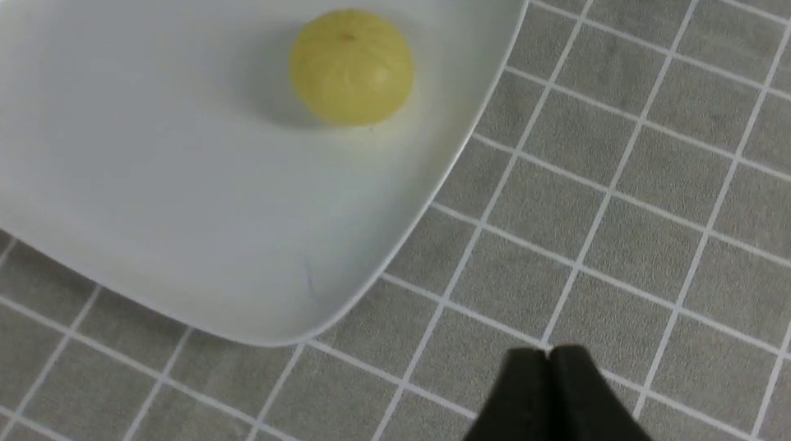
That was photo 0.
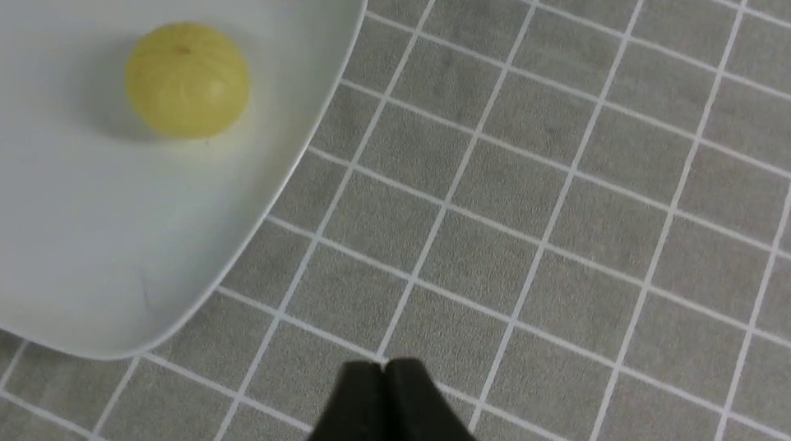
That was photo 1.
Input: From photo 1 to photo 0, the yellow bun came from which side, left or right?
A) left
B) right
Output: A
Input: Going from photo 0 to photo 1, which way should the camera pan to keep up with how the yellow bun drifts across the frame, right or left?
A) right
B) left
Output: B
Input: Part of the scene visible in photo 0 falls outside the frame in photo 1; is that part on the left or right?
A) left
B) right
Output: A
